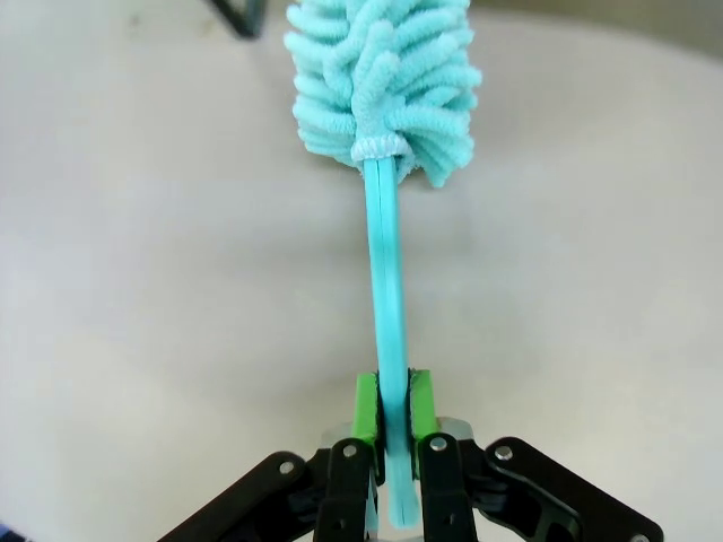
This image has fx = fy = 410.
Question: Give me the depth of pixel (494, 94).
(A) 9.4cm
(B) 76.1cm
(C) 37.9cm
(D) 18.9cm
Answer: D

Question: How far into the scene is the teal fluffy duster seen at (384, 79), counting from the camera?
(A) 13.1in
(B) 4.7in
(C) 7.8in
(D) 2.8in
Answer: B

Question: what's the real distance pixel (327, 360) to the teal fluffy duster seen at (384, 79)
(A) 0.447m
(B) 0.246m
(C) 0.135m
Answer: C

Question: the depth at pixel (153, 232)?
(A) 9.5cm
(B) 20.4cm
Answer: B

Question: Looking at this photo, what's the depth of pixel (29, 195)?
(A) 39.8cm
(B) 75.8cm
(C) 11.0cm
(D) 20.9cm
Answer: D

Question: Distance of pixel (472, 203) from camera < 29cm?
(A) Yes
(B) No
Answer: A

